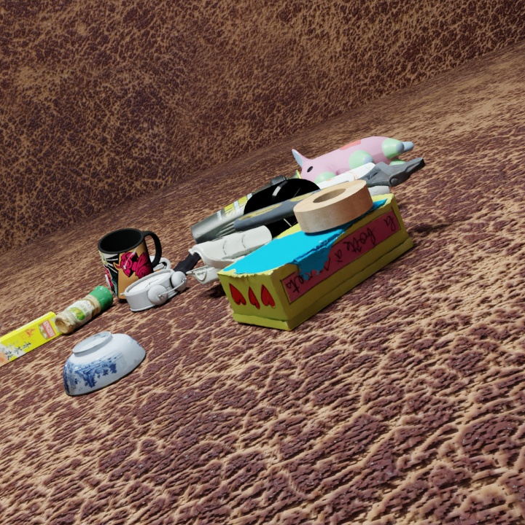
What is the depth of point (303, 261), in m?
0.787
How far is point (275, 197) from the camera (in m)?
0.993
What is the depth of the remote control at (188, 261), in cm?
125.7
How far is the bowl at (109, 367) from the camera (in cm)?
85.7
